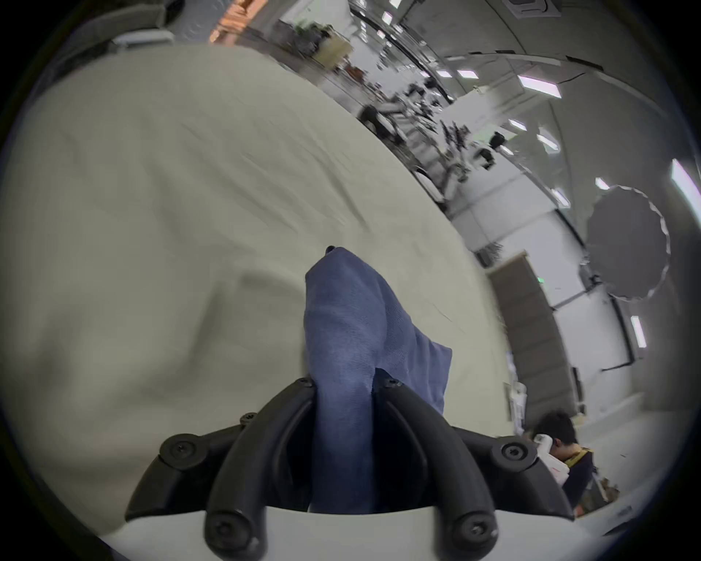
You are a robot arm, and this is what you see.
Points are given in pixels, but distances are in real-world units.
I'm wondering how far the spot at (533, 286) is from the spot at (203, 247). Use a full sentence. The 3D distance between the spot at (203, 247) and the spot at (533, 286) comes to 1612 millimeters.
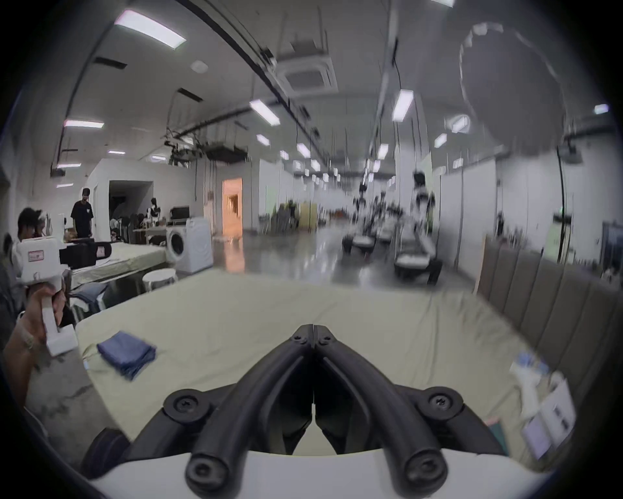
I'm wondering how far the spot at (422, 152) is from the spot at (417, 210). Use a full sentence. The 3D distance between the spot at (417, 210) and the spot at (422, 152) comes to 4439 millimeters.
